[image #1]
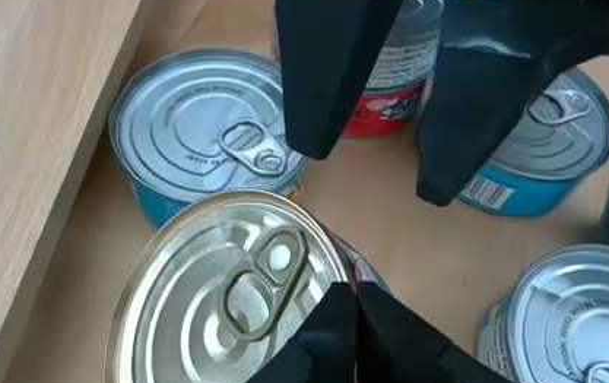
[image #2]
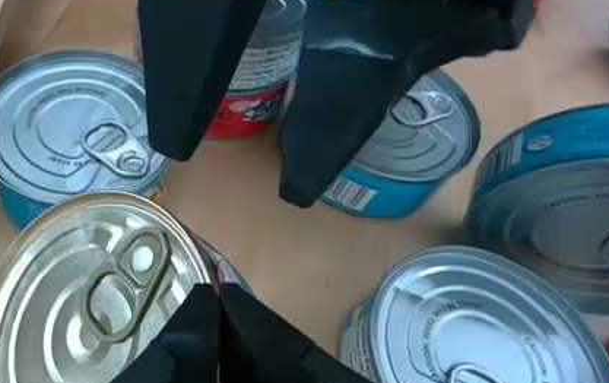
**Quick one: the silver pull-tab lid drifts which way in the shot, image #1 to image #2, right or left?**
left

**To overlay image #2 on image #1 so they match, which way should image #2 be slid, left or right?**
right

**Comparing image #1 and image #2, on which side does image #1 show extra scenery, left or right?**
left

